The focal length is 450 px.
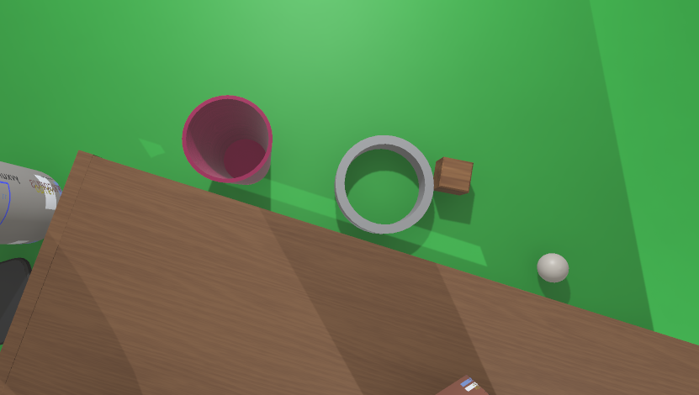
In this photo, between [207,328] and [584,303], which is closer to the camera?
[207,328]

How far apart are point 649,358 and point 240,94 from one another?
0.396 meters

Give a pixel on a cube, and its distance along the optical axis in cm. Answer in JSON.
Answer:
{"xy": [452, 176], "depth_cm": 42.4}

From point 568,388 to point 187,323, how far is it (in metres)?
0.246

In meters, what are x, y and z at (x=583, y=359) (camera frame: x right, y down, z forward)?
(0.153, 0.106, 0.297)

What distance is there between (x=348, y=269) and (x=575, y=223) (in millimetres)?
287

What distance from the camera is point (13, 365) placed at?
0.878 ft

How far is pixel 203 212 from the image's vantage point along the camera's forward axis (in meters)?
0.285

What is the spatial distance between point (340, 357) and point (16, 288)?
0.314 m

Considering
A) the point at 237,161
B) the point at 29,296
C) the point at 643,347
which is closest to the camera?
the point at 29,296

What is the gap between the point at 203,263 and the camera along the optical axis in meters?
0.282

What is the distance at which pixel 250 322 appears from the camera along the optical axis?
0.281 m

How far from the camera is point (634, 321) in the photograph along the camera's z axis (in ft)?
1.497

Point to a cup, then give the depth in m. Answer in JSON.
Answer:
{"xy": [228, 140], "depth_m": 0.423}

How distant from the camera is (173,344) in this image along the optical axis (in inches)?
10.88

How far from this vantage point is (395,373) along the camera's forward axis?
28.6 cm

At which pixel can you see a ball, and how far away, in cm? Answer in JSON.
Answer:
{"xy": [553, 267], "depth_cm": 42.7}

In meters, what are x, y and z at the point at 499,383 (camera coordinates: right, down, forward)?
(0.096, 0.120, 0.291)

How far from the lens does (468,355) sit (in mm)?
291
